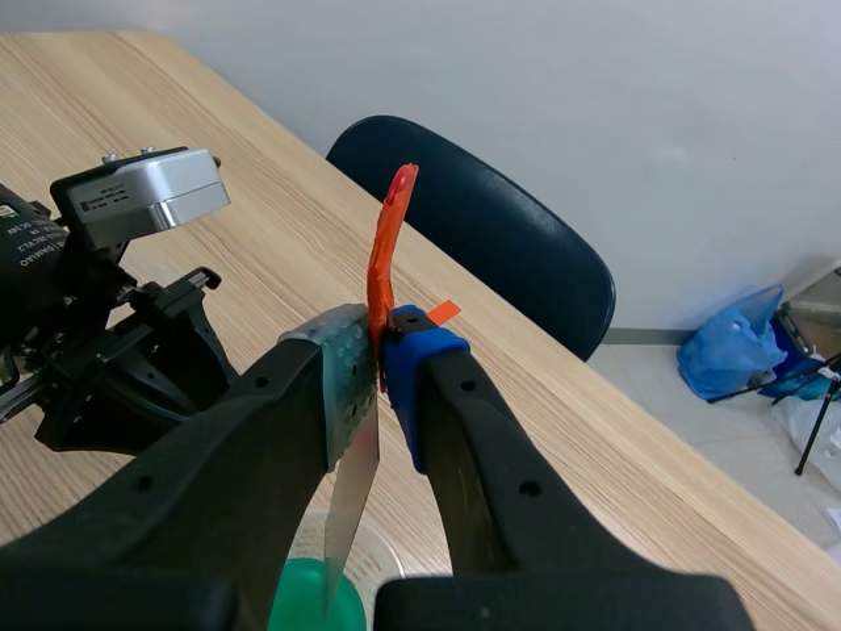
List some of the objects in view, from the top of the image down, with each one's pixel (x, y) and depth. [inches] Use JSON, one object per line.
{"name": "black chair", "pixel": [506, 238], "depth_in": 25.1}
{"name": "blue plastic bag", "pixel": [736, 345], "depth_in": 64.8}
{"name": "green round object", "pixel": [297, 601], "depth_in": 11.8}

